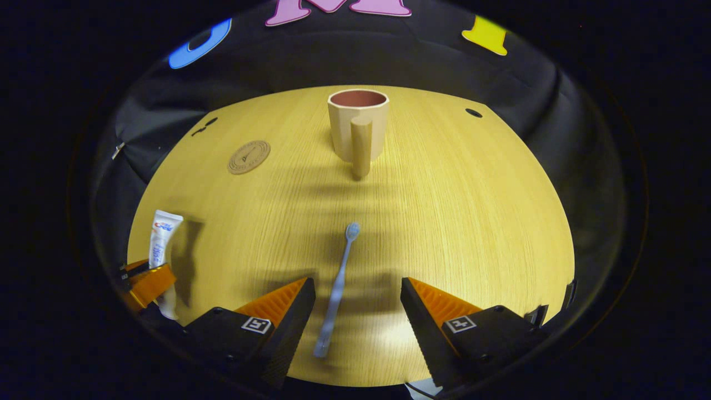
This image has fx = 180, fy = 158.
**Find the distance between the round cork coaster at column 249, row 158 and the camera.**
26.8 cm

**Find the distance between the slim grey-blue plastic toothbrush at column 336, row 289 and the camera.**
15.8 cm

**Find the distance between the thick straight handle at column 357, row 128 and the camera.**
15.3 cm

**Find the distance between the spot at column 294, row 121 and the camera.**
32.8 cm

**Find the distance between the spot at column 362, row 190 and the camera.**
22.6 cm

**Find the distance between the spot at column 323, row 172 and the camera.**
24.4 cm

